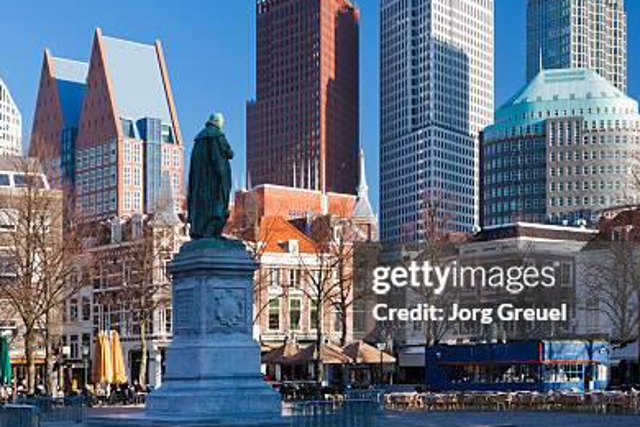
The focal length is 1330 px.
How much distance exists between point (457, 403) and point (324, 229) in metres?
29.5

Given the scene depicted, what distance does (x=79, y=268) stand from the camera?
2719 inches

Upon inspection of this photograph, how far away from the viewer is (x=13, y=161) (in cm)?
7792

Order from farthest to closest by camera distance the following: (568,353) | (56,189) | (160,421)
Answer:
(56,189), (568,353), (160,421)

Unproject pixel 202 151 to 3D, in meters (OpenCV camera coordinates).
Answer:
(-3.03, -1.59, 34.15)

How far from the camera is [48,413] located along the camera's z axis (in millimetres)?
38420

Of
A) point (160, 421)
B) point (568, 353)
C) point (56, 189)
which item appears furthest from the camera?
point (56, 189)

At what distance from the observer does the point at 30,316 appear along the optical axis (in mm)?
57548

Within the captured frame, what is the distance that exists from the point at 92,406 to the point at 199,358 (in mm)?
25460

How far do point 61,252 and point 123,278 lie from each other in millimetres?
16496

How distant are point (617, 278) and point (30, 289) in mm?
29819

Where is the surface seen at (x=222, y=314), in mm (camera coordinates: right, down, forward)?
(-2371, 2449, 32158)

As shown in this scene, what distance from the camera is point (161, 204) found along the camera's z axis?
259ft

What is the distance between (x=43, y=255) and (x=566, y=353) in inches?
928

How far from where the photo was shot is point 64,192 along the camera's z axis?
7028cm

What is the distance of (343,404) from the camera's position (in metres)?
31.2

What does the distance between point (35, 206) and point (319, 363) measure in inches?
591

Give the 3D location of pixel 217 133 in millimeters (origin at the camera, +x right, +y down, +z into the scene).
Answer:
(-2647, -2054, 34094)

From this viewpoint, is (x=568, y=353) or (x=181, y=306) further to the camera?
(x=568, y=353)

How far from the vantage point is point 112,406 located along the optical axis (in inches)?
2249

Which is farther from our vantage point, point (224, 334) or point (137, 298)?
point (137, 298)

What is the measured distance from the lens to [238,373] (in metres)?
32.1
